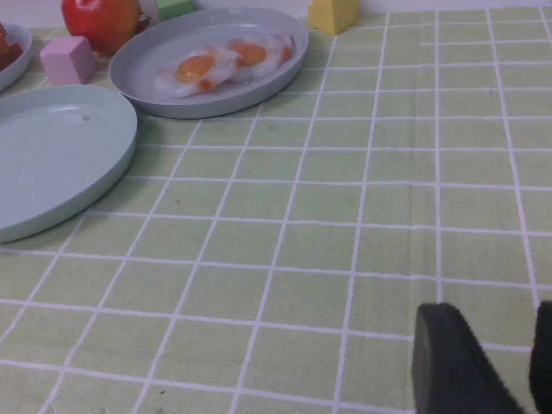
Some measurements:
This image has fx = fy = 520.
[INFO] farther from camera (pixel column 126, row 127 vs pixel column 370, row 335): Pixel column 126, row 127
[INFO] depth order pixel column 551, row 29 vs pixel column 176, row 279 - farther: Pixel column 551, row 29
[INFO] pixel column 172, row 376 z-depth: 10.5 inches
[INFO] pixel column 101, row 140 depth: 17.0 inches
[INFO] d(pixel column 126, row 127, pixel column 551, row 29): 15.1 inches
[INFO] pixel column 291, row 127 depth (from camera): 16.4 inches
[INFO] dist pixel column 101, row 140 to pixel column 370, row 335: 11.0 inches
